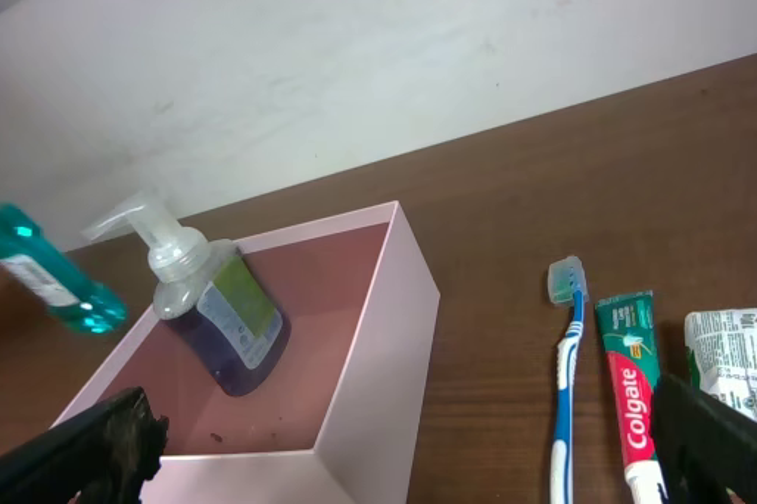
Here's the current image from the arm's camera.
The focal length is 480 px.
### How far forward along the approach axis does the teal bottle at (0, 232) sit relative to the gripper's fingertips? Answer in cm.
25.5 cm or so.

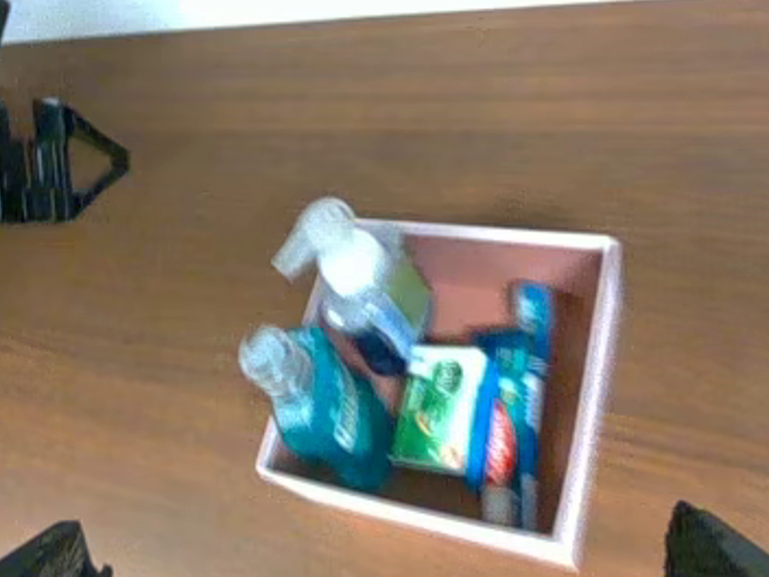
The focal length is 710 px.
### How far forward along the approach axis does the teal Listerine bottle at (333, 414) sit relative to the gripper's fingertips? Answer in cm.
29.4 cm or so.

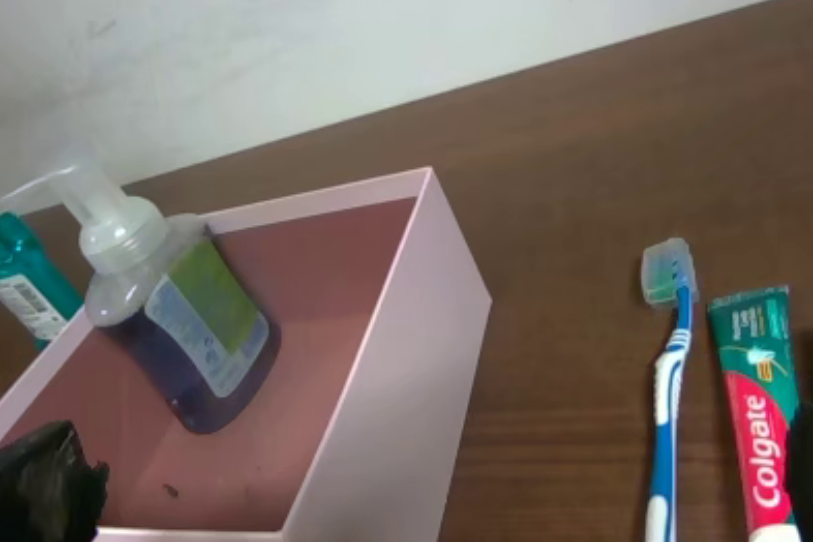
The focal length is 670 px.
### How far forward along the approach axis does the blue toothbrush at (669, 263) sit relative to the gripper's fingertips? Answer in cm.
21.6 cm or so.

